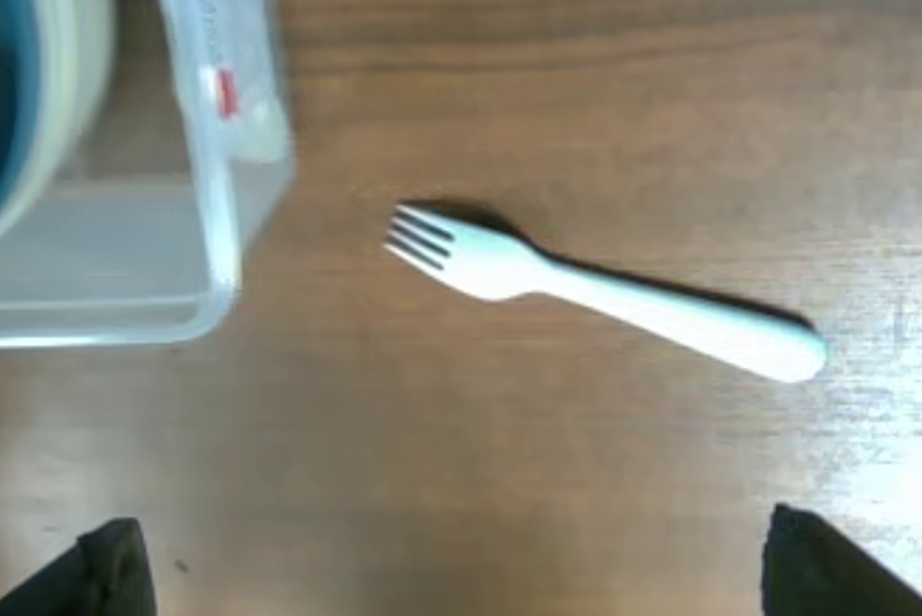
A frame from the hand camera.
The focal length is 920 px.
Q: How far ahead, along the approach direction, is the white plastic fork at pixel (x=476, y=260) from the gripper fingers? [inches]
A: Roughly 8.6in.
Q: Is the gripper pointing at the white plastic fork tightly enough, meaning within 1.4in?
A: No.
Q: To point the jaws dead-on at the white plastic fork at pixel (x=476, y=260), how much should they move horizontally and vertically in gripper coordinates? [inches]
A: Right: 0.5in / down: 2.8in.
